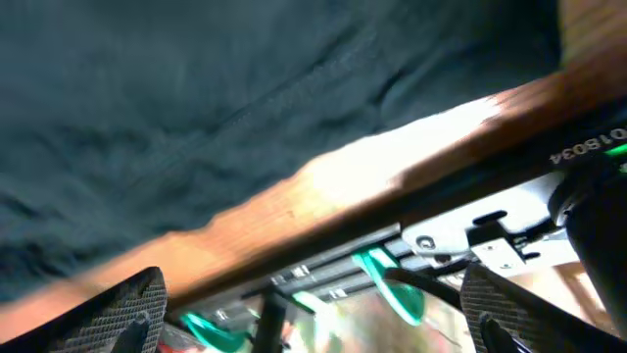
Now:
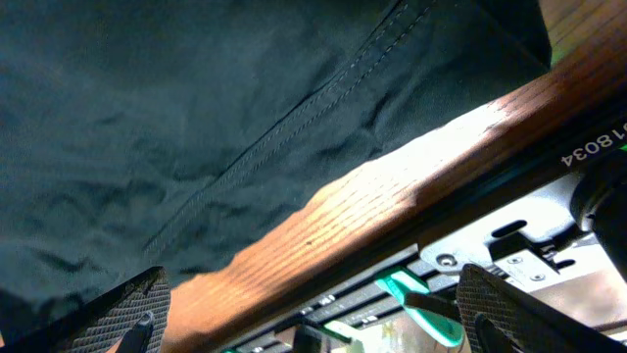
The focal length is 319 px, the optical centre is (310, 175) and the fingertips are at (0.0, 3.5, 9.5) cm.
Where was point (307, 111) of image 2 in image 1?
[318, 76]
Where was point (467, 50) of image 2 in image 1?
[487, 39]
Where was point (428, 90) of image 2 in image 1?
[443, 73]
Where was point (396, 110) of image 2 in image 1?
[406, 88]
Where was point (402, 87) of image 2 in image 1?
[417, 66]
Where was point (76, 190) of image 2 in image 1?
[53, 132]
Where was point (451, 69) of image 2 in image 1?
[467, 56]
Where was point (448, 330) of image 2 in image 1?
[412, 309]
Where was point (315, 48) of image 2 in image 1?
[338, 11]
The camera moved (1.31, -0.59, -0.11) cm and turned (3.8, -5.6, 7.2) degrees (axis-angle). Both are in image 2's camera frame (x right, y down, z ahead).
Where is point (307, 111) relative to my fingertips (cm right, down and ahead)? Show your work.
In image 1: (318, 76)
Lens distortion: small
Corrected for the turn = (318, 76) rotated by (-3.8, 5.6, -7.2) degrees = (338, 96)
Parallax in x = 338 - 307 = 31 px
Pixels from centre = 338 - 310 = 28 px
Depth = (focal length * move right - pixels from centre * move ahead) / parallax = (319 * 1.31 - 28 * (-0.11)) / 31 = (417.89 - (-3.08)) / 31 = 420.97 / 31 = 13.6 cm
Right of the camera = (x - centre x) * depth / focal length = (307 - 310) * 13.6 / 319 = -0.1 cm
Down from the camera = (y - centre y) * depth / focal length = (111 - 175) * 13.6 / 319 = -2.7 cm
From the fingertips = (right, down, depth) - fingertips = (-0.1, -2.7, 13.6) - (0.0, 3.5, 9.5) = (-0.1, -6.2, 4.1) cm
If I closed now, would that point be between the fingertips? no
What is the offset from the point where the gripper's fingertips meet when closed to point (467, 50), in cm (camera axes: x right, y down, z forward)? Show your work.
In image 1: (487, 39)
Lens distortion: small
Corrected for the turn = (487, 39) rotated by (-3.8, 5.6, -7.2) degrees = (506, 33)
Parallax in x = 506 - 467 = 39 px
Pixels from centre = 506 - 310 = 196 px
Depth = (focal length * move right - pixels from centre * move ahead) / parallax = (319 * 1.31 - 196 * (-0.11)) / 39 = (417.89 - (-21.56)) / 39 = 439.45 / 39 = 11.3 cm
Right of the camera = (x - centre x) * depth / focal length = (467 - 310) * 11.3 / 319 = 5.6 cm
Down from the camera = (y - centre y) * depth / focal length = (50 - 175) * 11.3 / 319 = -4.4 cm
From the fingertips = (right, down, depth) - fingertips = (5.6, -4.4, 11.3) - (0.0, 3.5, 9.5) = (5.6, -7.9, 1.8) cm
If I closed now, would that point be between the fingertips? no
